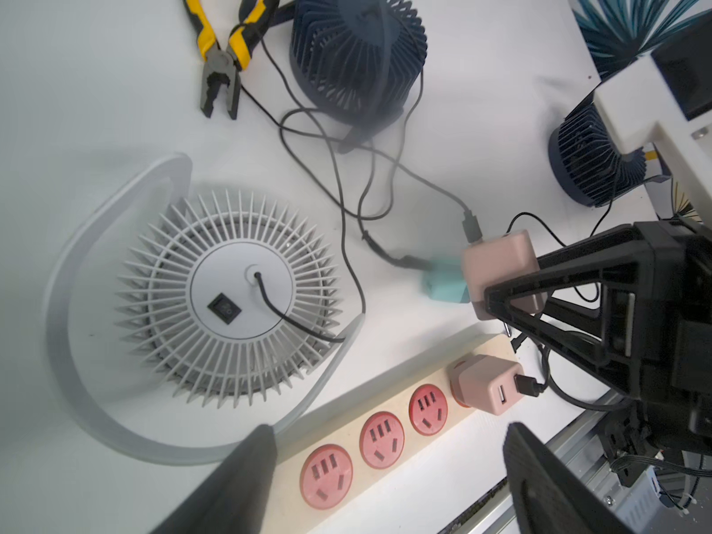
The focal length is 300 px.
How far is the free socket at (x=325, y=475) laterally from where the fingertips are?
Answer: 1.7 inches left
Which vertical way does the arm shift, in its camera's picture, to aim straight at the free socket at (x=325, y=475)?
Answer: Down
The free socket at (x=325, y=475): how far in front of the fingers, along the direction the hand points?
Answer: Approx. 2.4 inches
